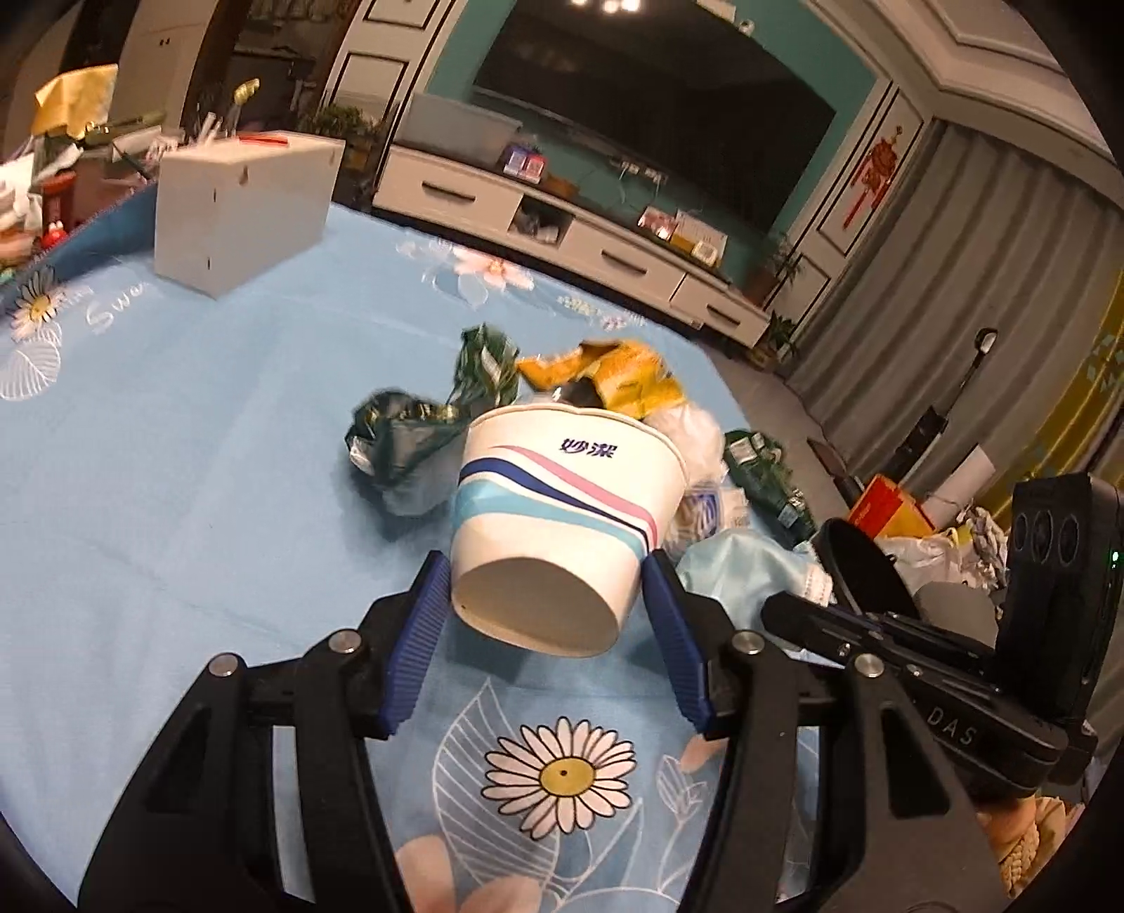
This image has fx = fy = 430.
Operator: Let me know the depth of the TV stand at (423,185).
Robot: 147.7 centimeters.
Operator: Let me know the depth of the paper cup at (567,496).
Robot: 12.8 centimeters.
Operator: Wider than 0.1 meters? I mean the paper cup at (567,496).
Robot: No.
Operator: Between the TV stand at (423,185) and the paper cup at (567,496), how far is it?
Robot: 181.4 centimeters.
